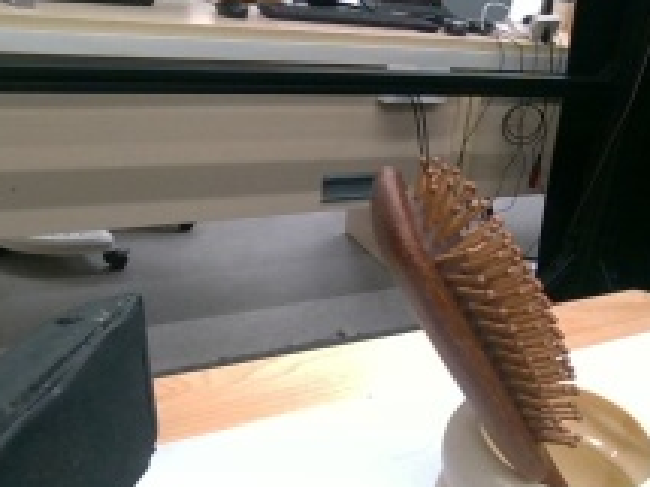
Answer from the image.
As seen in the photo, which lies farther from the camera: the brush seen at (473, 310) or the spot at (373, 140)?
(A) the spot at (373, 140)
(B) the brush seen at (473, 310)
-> A
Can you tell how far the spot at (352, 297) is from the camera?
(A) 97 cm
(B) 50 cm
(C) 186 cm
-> C
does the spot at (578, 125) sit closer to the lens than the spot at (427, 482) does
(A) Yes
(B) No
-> B
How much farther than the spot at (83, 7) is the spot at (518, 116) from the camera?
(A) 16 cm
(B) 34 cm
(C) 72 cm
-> B
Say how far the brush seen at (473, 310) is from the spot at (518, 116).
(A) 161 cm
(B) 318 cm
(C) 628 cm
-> A
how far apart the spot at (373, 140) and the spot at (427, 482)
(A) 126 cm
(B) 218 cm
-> A
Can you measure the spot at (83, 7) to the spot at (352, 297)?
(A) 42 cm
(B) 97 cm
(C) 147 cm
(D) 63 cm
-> B
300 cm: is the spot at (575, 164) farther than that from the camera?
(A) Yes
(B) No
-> B
